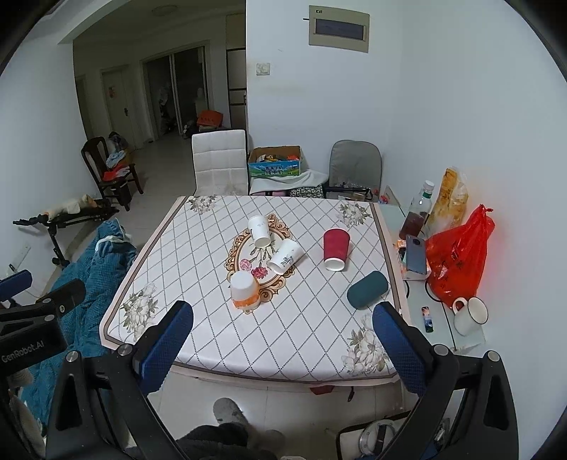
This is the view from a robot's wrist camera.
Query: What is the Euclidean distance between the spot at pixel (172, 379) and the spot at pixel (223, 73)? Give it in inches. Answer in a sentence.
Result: The straight-line distance between the spot at pixel (172, 379) and the spot at pixel (223, 73) is 158.4 in.
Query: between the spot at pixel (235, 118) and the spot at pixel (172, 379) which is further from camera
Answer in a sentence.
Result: Comparing the spot at pixel (172, 379) and the spot at pixel (235, 118), the more distant object is the spot at pixel (235, 118).
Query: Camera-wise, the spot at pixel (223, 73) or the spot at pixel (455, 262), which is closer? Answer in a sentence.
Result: Measured from the camera, the closer of the spot at pixel (223, 73) and the spot at pixel (455, 262) is the spot at pixel (455, 262).
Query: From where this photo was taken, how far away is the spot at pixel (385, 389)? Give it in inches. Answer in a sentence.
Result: By my estimate, the spot at pixel (385, 389) is 39.0 in from the camera.
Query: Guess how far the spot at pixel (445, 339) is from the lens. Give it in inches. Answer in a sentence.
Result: In camera coordinates, the spot at pixel (445, 339) has a depth of 17.4 in.
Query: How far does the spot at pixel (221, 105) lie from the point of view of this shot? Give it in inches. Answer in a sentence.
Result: In this image, the depth of the spot at pixel (221, 105) is roughly 124.3 in.
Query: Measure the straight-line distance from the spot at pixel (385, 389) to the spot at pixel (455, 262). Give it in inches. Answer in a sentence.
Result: The spot at pixel (385, 389) and the spot at pixel (455, 262) sit about 40.1 in from each other.
